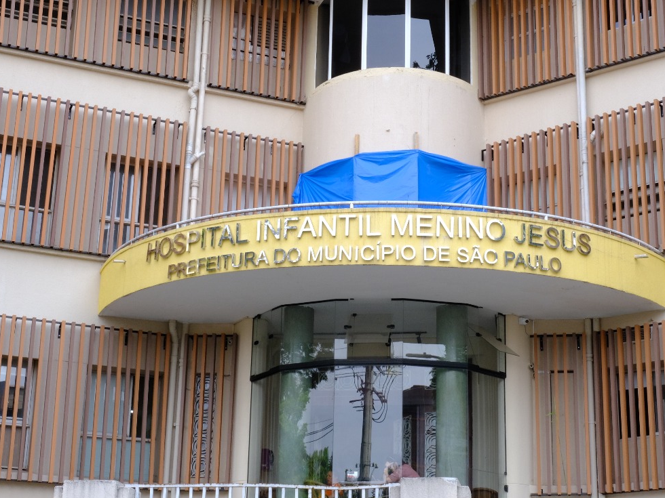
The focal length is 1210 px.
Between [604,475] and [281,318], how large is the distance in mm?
6327

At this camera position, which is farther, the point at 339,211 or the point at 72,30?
the point at 72,30

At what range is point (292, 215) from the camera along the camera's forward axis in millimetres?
19190

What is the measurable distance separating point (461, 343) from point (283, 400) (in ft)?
10.7

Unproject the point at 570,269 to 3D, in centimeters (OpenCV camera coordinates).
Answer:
(387, 33, 1946)

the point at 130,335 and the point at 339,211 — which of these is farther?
the point at 130,335

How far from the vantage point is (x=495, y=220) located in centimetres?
1905

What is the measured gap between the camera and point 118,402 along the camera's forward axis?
876 inches

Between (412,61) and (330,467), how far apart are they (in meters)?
8.40

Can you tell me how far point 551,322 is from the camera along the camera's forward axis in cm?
2213

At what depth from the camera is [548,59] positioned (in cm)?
2370

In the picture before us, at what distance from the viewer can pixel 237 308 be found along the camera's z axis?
21748 millimetres

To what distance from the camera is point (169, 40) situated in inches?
961

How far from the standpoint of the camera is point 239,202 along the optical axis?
24.1 m

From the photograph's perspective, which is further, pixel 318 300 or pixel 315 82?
pixel 315 82

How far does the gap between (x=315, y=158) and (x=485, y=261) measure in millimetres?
6299

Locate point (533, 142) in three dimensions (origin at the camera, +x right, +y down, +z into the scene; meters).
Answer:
(3.91, -2.08, 23.35)

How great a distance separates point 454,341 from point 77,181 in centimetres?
770

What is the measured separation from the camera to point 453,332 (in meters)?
21.0

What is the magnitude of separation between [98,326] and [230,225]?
13.9 ft

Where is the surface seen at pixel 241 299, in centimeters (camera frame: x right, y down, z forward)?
(-157, 88, 2114)
